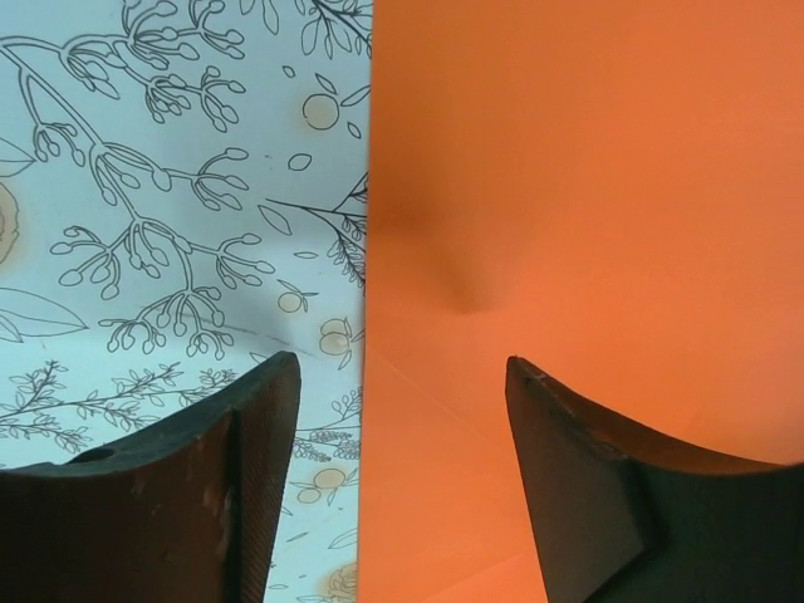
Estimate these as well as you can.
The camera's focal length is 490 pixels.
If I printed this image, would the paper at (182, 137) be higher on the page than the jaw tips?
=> yes
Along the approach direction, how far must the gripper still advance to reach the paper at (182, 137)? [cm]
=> approx. 2.6 centimeters
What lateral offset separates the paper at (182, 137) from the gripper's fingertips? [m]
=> 0.054 meters left
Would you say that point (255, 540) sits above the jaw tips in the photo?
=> no
